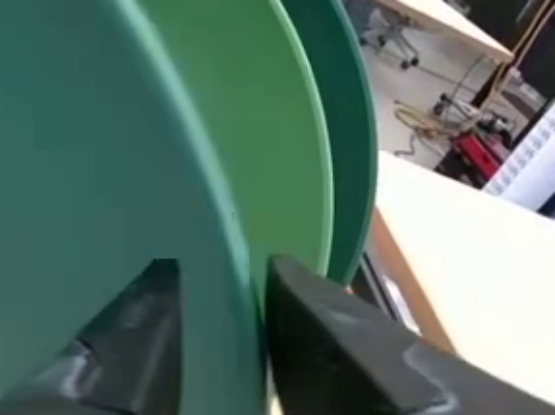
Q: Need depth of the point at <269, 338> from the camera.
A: 4.0in
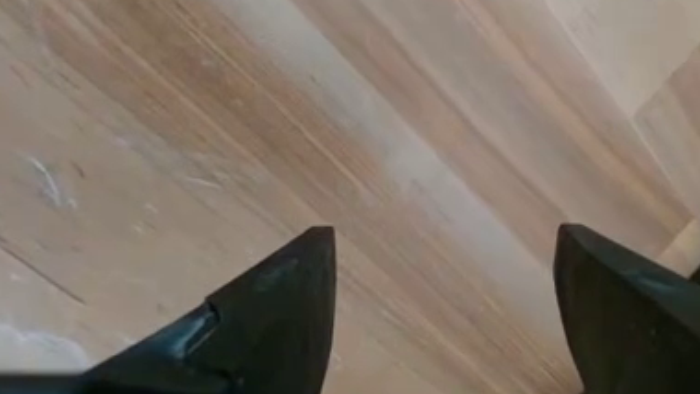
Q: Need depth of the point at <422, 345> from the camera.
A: 6.7in
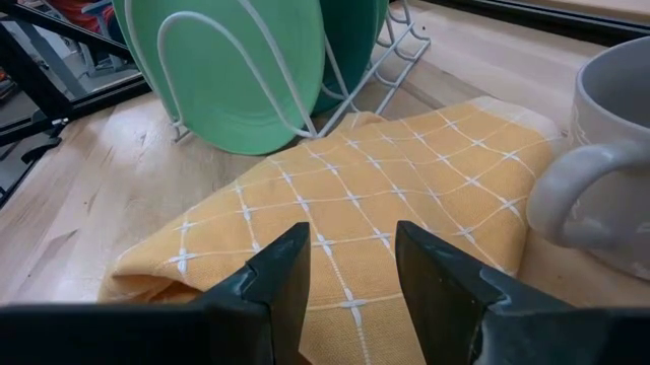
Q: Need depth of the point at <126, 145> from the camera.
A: 18.9in
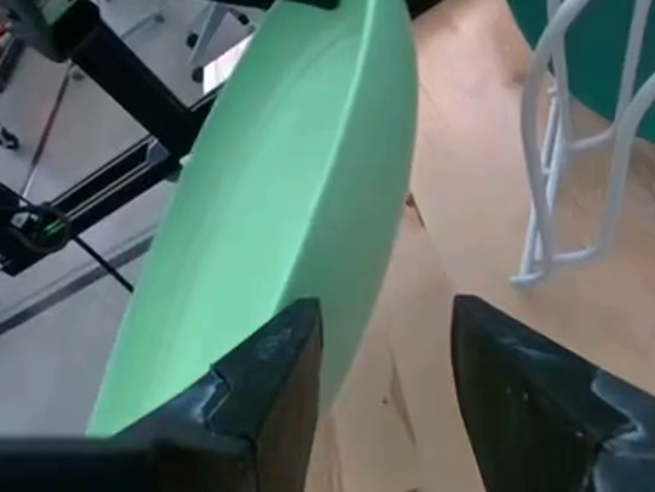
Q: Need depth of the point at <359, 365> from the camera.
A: 13.5in
